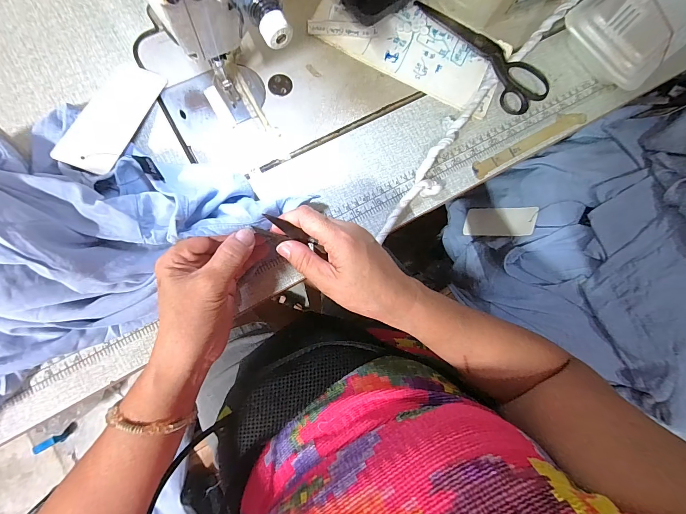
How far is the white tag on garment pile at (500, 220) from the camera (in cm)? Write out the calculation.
Opposite edges: (464, 223), (536, 222)
True span ≈ 11.9 cm
Span in pixels = sqrt((536 - 464)^2 + (223 - 222)^2) = 72 px
Focal length ≈ 320 px
Depth = focal length * true span / span in pixels = 320 * 11.9 / 72 = 52.9 cm
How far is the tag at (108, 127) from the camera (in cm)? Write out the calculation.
Opposite edges: (143, 68), (76, 168)
True span ≈ 11.2 cm
Span in pixels = sqrt((143 - 76)^2 + (168 - 68)^2) = 120 px
Depth = focal length * true span / span in pixels = 320 * 11.2 / 120 = 29.9 cm
